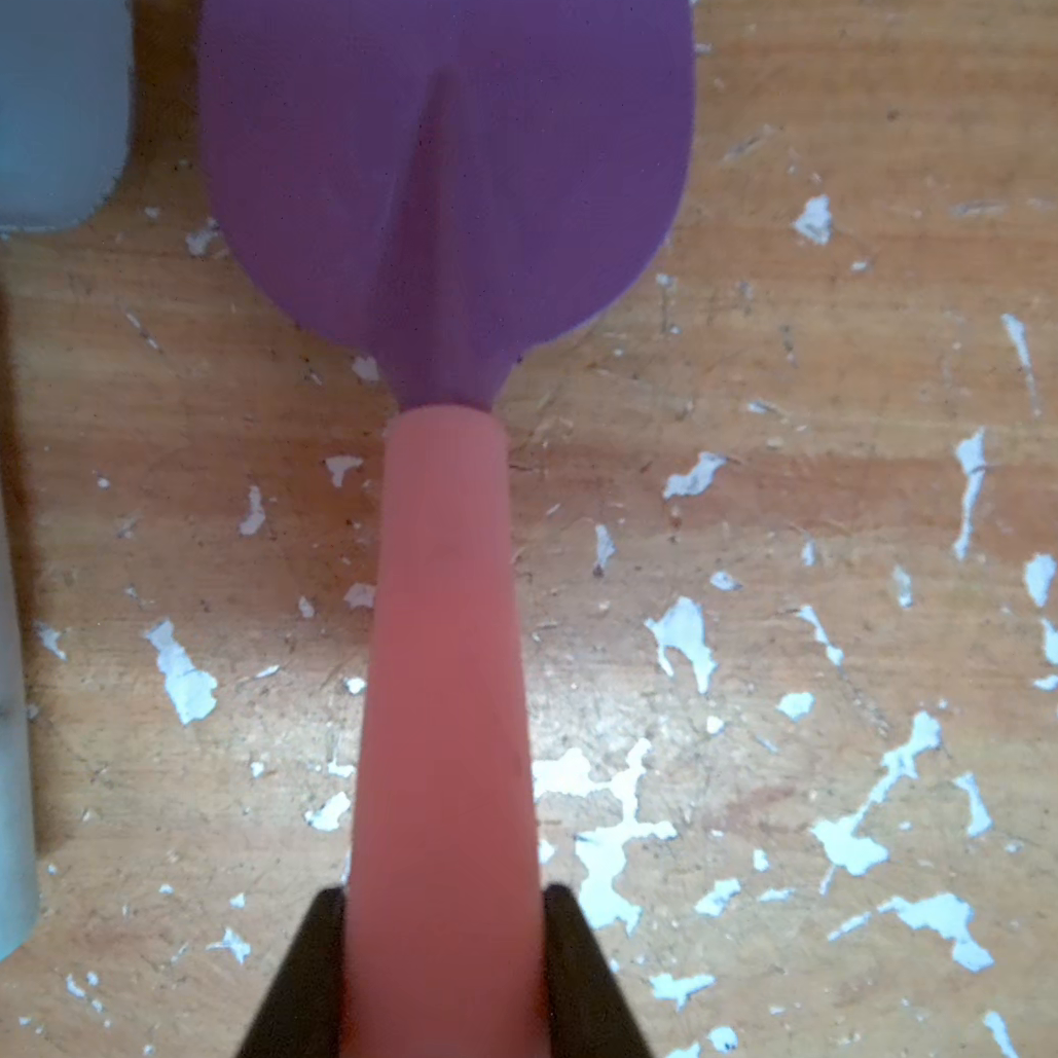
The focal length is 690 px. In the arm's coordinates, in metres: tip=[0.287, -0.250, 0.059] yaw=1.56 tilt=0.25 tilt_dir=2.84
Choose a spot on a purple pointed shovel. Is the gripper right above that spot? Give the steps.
Purple pointed shovel: at (449, 86)
Spot straight below the gripper: (421, 749)
Error right in the picture ≈ 0.005 m
Error up in the picture ≈ 0.108 m
Picture right, in the arm's axes = (cos(yaw), sin(yaw)) = (cos(1.56), sin(1.56)) = (0.011, 1.000)
Picture up, in the arm's axes = (-sin(yaw), cos(yaw)) = (-1.000, 0.011)
Move = error right × picture right + error up × picture up = 0.005 × (0.011, 1.000) + 0.108 × (-1.000, 0.011) = (-0.108, 0.006) m
New position = tip + move = (0.287, -0.250) + (-0.108, 0.006) = (0.179, -0.244) m
Length of the move = √((-0.108)² + 0.006²) = 0.108 m
Lined up (within 0.02 m)? 0.108 ≥ 0.02, so no
